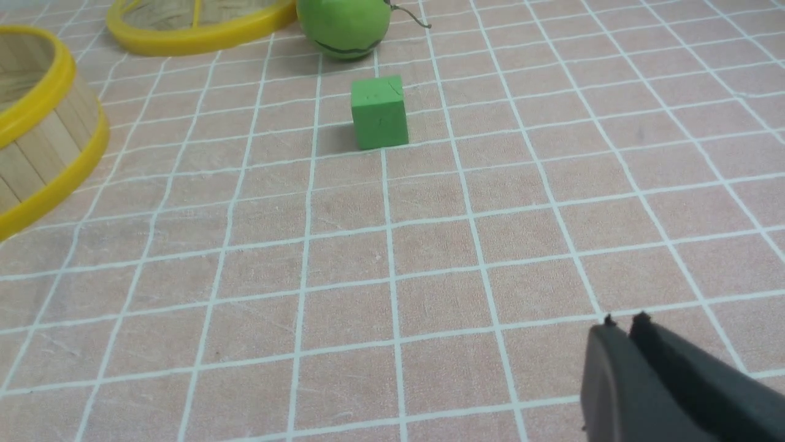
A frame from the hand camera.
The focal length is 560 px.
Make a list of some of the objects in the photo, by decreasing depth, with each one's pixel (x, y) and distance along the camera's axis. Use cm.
1. yellow round tray: [54, 131]; 37.0 cm
2. green cube: [378, 112]; 36.5 cm

